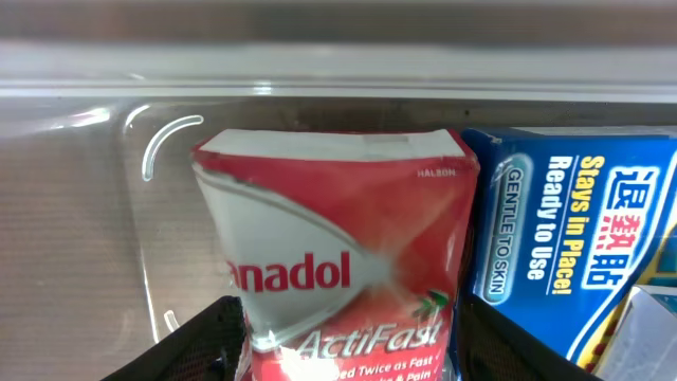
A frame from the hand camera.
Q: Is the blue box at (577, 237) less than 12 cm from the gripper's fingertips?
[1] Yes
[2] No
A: 1
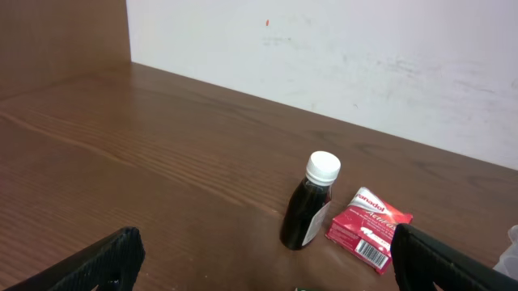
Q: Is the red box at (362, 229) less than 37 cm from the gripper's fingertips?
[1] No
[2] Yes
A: 2
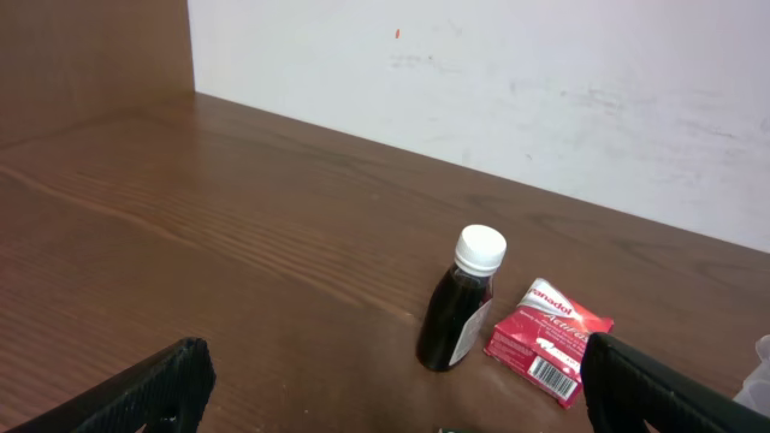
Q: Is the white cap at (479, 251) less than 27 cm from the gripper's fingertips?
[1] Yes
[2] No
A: 1
